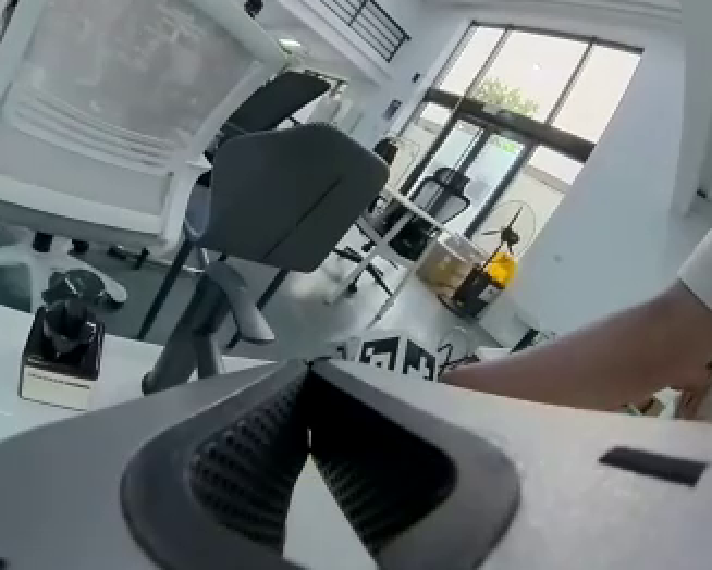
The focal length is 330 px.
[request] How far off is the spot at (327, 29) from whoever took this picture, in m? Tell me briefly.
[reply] 4.39 metres from the camera.
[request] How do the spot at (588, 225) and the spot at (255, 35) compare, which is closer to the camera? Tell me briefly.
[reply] The spot at (255, 35) is closer to the camera.
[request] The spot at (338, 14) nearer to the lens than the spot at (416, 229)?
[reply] no
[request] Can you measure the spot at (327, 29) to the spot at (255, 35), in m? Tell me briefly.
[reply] I get 5.53 metres.
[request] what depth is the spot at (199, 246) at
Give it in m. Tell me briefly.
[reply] It's 0.71 metres away.
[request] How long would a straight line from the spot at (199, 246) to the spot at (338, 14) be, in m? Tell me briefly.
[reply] Estimated: 5.76 metres.
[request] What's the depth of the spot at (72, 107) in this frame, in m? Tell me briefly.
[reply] Somewhere near 0.37 metres.
